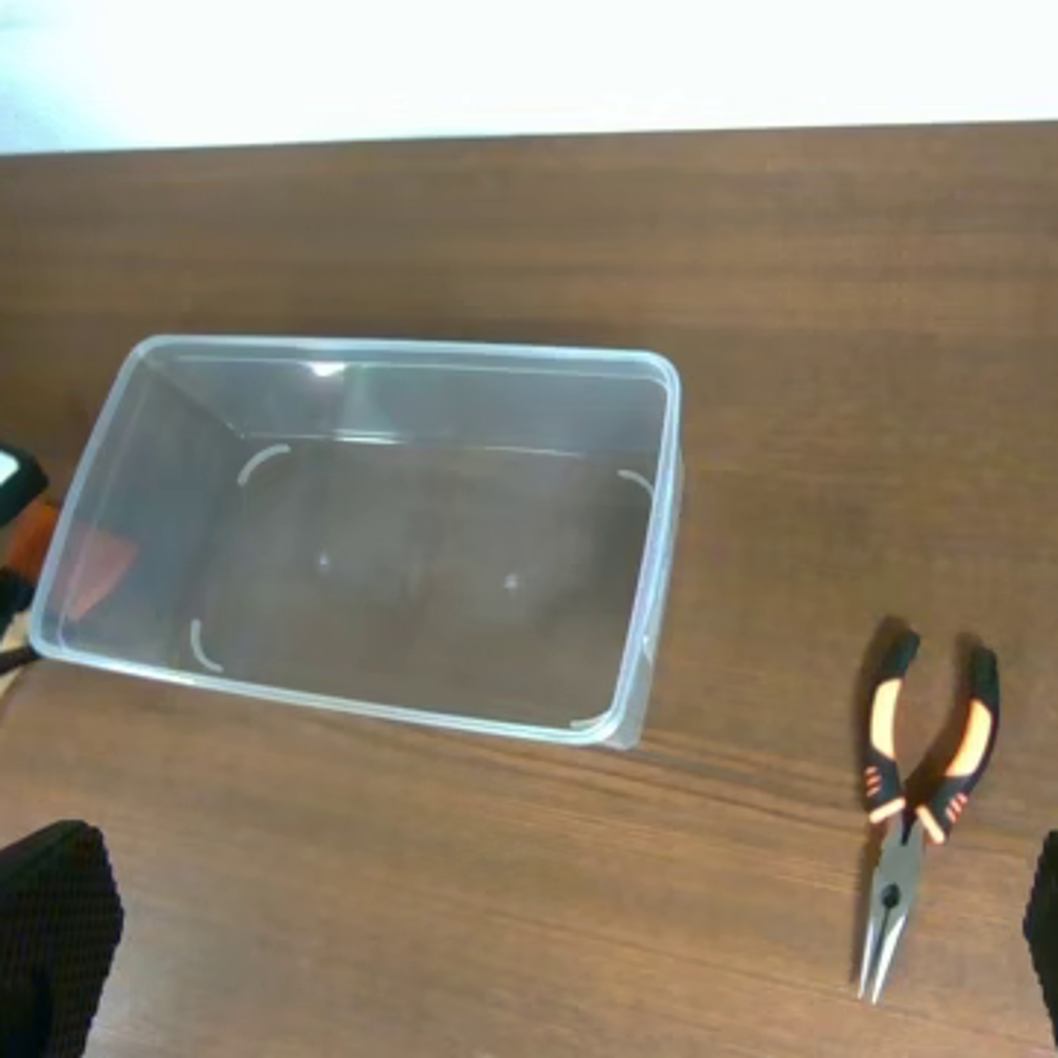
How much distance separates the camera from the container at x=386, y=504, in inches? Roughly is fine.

23 in.

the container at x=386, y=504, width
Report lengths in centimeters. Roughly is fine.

21 cm.

